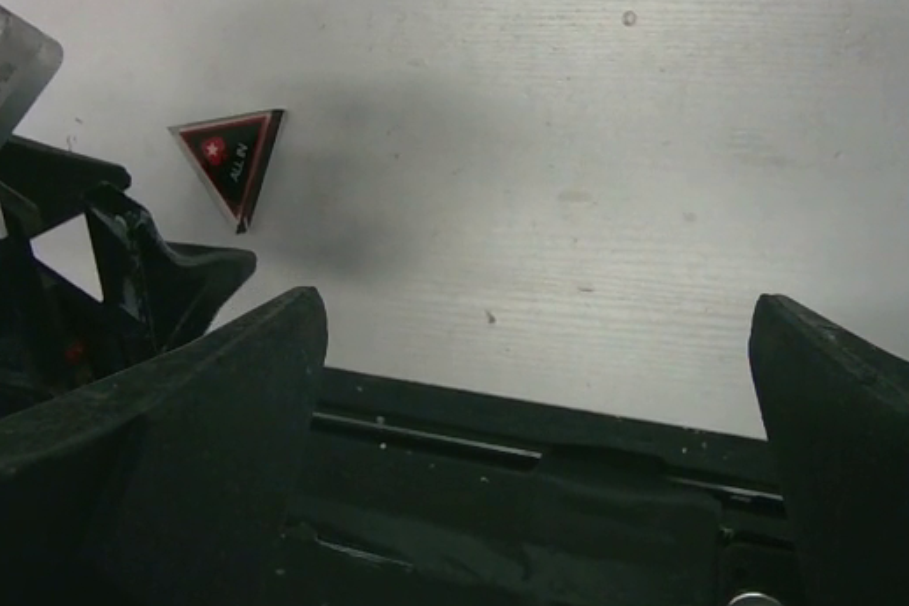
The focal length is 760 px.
Q: I need to know whether the triangle located at (229, 144) is less than 0.19 meters from the hand's fingertips.
A) Yes
B) No
A: B
